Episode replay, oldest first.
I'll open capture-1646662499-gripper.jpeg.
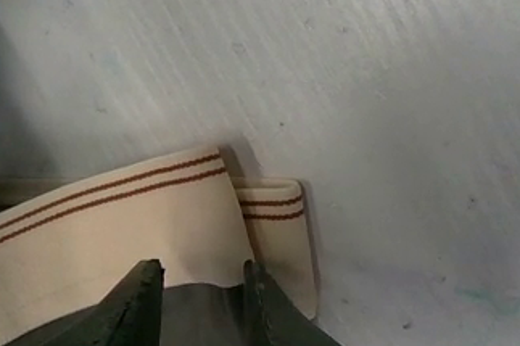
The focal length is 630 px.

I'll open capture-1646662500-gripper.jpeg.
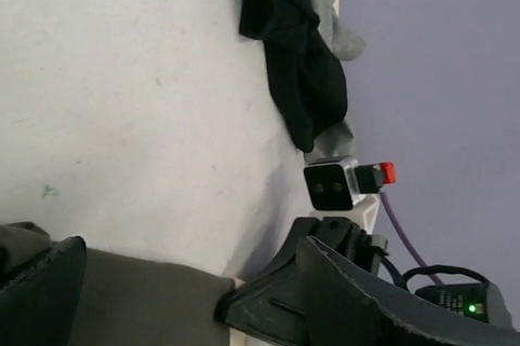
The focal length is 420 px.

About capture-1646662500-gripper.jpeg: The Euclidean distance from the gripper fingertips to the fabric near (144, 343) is 0.072m.
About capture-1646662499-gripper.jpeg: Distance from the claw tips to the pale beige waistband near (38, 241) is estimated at 0.048m.
